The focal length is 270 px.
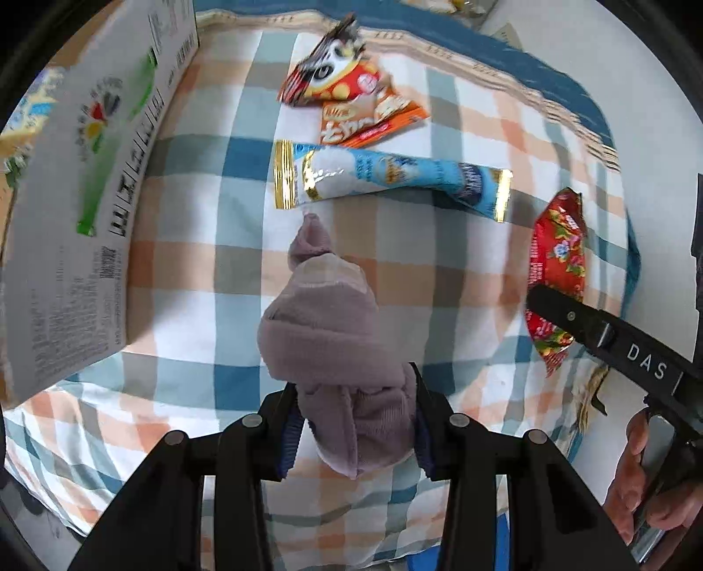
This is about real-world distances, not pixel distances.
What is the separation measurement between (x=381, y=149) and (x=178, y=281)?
0.484 ft

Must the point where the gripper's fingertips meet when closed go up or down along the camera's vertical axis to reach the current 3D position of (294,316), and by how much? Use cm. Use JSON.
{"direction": "up", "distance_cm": 2.8}

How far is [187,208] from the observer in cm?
12.9

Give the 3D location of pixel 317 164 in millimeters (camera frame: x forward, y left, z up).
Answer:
(139, 21, 76)

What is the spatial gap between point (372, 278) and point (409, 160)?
7.5cm

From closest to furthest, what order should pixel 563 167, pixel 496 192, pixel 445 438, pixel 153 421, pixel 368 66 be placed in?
pixel 445 438, pixel 368 66, pixel 153 421, pixel 496 192, pixel 563 167

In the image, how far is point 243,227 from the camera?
139mm

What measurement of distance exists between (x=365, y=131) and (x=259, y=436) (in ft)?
0.53

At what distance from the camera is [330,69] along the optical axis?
10.7 cm

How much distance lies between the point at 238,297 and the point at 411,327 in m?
0.11

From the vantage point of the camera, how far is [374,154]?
0.14 metres

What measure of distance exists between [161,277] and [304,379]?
11.0cm

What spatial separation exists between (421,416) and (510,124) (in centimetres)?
24.2

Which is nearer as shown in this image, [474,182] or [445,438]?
[445,438]

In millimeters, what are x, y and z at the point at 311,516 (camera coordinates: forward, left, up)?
(170, 35, -185)

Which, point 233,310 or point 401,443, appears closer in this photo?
point 401,443

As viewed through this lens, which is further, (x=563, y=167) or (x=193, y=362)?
(x=563, y=167)

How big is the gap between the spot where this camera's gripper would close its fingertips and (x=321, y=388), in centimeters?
4.3

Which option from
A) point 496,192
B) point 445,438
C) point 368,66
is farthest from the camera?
point 496,192

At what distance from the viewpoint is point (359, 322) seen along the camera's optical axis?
9.7 centimetres

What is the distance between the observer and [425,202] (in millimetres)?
165

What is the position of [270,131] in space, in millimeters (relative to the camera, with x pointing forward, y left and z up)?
(137, 51, 101)

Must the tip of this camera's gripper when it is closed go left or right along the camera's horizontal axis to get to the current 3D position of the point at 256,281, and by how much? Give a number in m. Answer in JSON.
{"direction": "left", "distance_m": 0.054}

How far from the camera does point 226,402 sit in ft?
0.47

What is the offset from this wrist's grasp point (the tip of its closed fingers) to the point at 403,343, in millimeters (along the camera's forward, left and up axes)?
(39, -32, 5)

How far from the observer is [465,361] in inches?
7.35

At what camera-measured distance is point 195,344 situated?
0.14m
